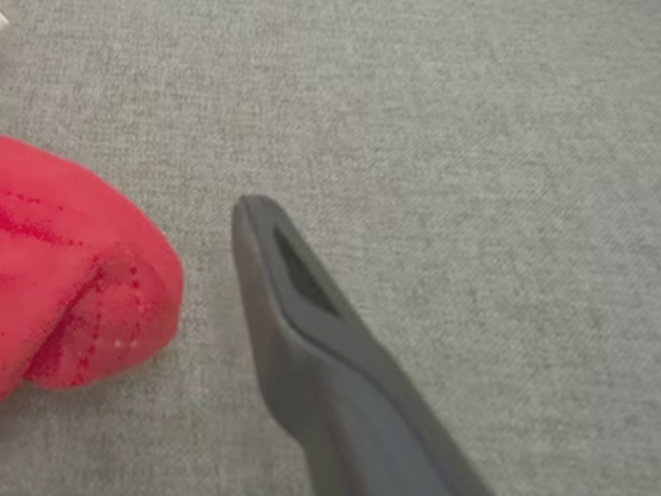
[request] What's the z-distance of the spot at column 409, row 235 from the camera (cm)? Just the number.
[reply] 15.2
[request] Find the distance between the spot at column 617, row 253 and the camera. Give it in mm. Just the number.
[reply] 161
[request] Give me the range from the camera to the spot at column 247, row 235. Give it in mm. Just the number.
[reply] 103
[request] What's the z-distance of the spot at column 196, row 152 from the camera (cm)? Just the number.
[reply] 15.3
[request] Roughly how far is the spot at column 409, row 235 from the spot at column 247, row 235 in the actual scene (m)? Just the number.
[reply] 0.055
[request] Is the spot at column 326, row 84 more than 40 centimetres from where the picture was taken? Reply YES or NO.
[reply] NO.
